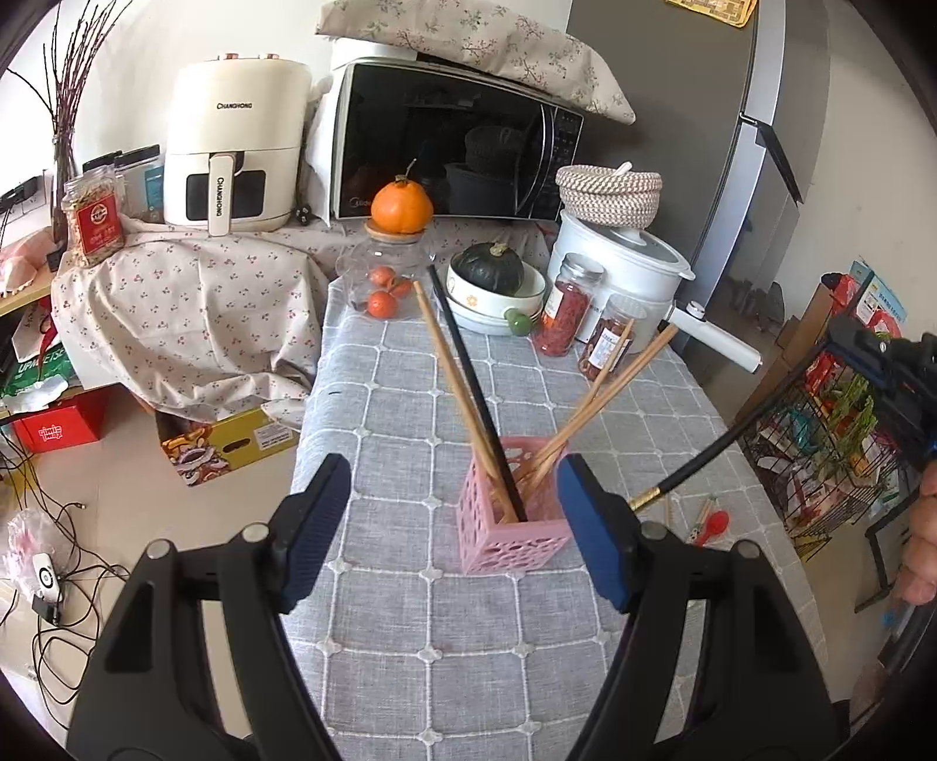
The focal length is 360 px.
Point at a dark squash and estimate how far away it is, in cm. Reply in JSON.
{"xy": [492, 268], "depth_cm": 48.9}
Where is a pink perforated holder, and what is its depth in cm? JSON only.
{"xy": [489, 545], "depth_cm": 21.8}
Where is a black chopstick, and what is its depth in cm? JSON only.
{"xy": [509, 487], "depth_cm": 23.3}
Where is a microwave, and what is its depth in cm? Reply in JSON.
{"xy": [486, 144], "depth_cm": 51.2}
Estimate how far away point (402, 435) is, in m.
0.357
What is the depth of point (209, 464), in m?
0.536
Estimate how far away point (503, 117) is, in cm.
48.5
